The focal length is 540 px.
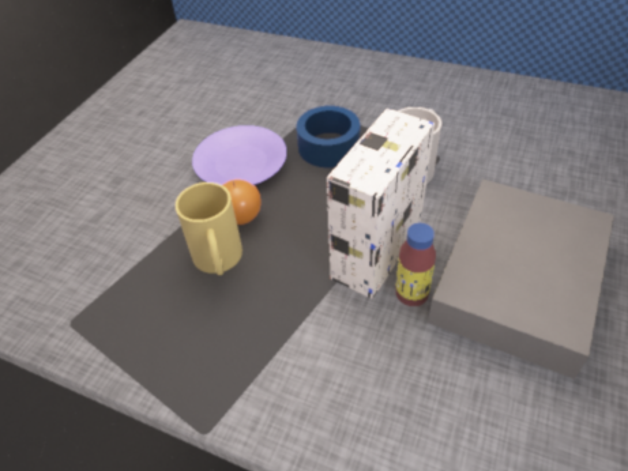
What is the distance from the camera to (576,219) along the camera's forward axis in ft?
2.330

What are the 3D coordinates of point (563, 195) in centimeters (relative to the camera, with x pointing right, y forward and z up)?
(37.0, 81.2, 6.0)

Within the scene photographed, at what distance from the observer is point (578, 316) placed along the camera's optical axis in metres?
0.618

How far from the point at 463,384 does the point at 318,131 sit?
485 mm

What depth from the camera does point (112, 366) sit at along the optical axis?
66.1cm

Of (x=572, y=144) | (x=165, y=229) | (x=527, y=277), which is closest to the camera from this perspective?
(x=527, y=277)

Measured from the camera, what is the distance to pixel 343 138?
848mm

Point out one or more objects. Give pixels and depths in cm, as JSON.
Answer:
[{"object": "bottle", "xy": [416, 266], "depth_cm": 63.6}, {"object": "mug", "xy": [211, 229], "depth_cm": 67.9}, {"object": "plate", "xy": [239, 155], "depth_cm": 89.9}]

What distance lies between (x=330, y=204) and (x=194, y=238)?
192mm

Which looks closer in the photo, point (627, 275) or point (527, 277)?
point (527, 277)

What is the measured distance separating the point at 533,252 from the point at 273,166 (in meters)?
0.405

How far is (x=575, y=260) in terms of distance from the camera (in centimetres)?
66.8

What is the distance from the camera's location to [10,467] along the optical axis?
4.855 feet

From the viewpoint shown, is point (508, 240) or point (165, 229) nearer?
point (508, 240)

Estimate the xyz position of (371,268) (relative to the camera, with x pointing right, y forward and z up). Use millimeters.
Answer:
(69, 662, -40)

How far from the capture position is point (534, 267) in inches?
26.14

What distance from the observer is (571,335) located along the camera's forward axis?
60.3cm

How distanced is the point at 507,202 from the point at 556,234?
0.076 m
